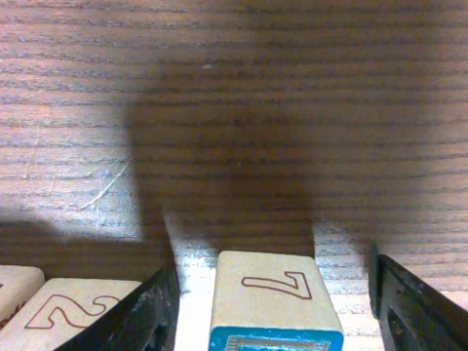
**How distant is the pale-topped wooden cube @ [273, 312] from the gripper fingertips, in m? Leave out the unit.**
0.021

